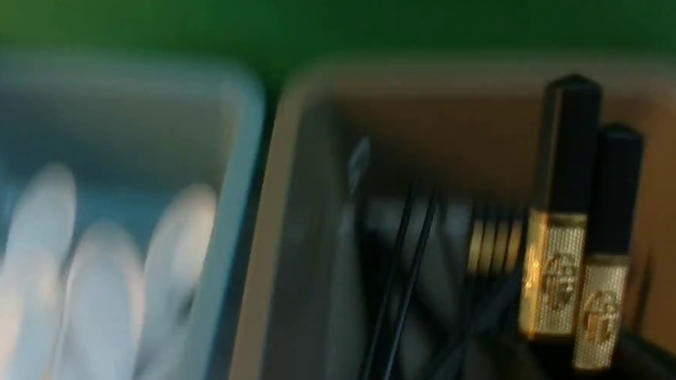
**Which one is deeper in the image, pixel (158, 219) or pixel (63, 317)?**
pixel (158, 219)

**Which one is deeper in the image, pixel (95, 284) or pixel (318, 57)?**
pixel (318, 57)

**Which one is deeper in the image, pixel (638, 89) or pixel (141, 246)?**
pixel (141, 246)

